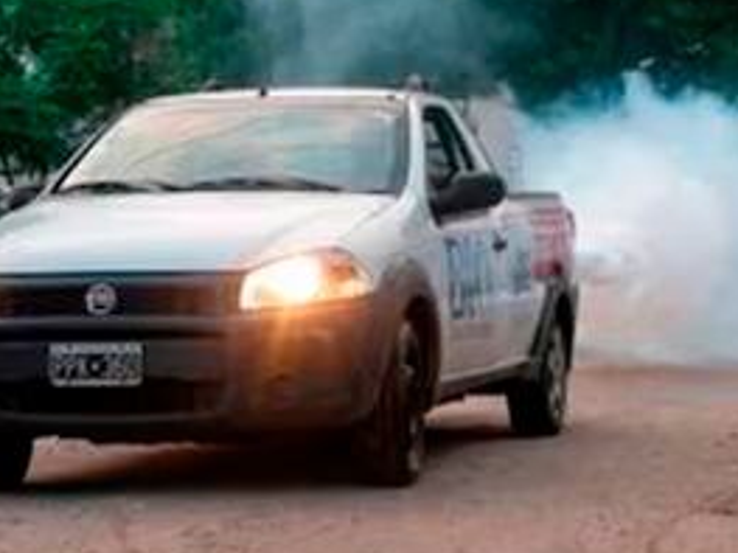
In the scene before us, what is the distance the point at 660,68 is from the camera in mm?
32555

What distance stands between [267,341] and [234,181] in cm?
151

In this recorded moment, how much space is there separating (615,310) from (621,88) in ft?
23.6

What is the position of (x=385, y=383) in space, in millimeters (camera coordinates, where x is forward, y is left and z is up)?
(11791, -70, -444)

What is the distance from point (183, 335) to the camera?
37.5ft

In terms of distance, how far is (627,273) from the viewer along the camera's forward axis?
2553 centimetres

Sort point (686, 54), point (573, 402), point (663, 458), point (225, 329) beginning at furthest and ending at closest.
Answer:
point (686, 54), point (573, 402), point (663, 458), point (225, 329)

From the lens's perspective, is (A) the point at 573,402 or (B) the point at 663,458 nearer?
(B) the point at 663,458

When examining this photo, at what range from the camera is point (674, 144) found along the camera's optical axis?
88.0 feet

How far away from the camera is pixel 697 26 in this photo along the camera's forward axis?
31.5 m

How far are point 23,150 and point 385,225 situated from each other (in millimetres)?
19159

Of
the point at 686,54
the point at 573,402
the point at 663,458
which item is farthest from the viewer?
the point at 686,54

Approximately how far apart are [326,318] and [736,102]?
2124cm

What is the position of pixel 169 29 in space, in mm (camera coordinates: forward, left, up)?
(33172, 2301, 2860)

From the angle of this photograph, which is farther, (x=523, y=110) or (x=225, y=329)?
(x=523, y=110)

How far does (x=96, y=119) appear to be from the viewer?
3272 centimetres

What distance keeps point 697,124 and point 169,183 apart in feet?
50.3

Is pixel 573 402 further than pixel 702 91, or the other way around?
pixel 702 91

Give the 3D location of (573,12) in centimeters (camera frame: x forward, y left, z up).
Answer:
(3156, -228, 294)

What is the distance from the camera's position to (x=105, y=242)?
11.7 metres

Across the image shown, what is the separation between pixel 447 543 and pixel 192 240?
2009mm

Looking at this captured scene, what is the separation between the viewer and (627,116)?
1131 inches

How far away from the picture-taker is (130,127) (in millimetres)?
13490
